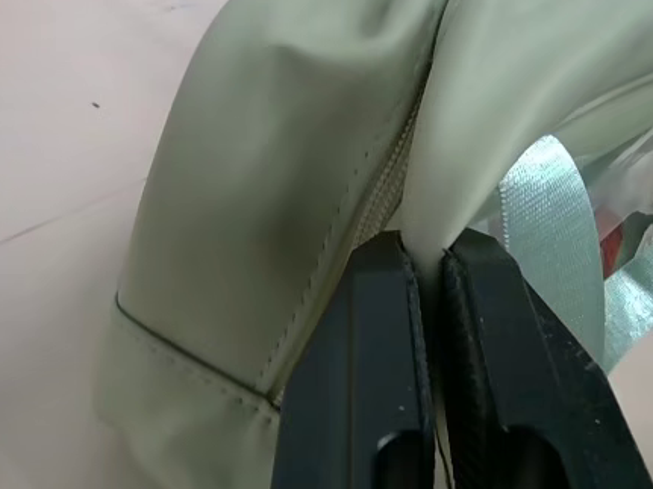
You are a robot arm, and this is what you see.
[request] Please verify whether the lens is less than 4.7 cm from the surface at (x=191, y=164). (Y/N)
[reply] N.
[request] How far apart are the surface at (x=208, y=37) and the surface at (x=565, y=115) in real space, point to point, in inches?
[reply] I get 2.7 in.
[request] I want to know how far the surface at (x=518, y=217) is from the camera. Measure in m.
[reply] That's 0.107 m.
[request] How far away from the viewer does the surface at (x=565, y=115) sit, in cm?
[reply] About 10.7 cm from the camera.
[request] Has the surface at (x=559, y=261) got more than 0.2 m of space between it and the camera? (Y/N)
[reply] N.
